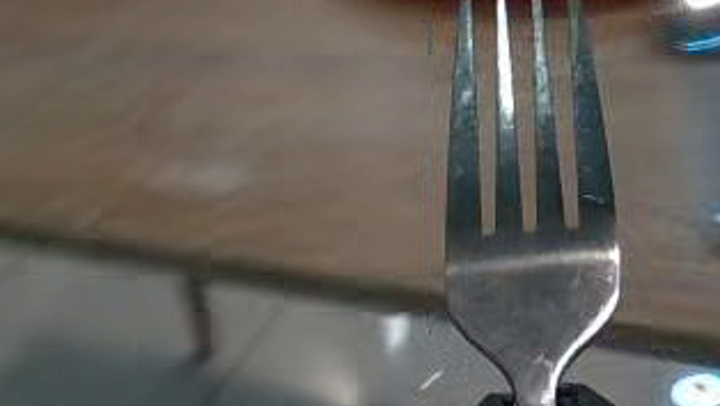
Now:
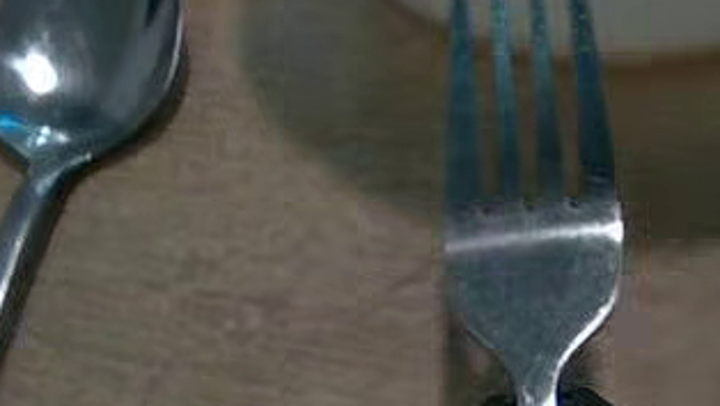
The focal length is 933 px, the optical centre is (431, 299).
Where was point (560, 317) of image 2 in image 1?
moved
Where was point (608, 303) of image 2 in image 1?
moved
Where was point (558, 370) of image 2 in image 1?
on the gripper
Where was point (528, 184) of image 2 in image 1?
moved
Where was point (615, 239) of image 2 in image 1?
moved
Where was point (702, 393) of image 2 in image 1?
out of view
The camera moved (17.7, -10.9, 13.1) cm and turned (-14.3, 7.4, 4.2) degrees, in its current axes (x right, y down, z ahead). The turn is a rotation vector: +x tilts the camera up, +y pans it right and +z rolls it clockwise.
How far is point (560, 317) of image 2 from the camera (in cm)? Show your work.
Same point in image 1: it moved, so can't triangulate
Estimated depth ≈ 10.6 cm
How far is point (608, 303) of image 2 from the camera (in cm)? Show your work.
Same point in image 1: it moved, so can't triangulate
Estimated depth ≈ 10.8 cm
